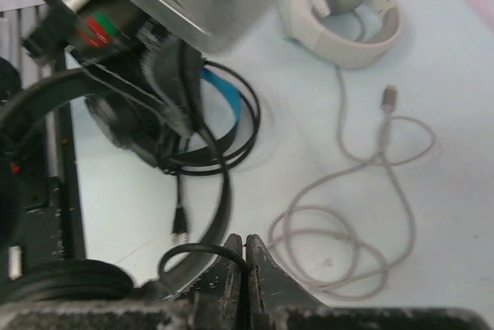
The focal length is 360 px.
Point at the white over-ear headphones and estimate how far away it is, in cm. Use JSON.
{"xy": [351, 54], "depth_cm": 51.2}
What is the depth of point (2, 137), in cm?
22.1
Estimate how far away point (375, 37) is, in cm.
53.4
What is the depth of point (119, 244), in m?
0.42
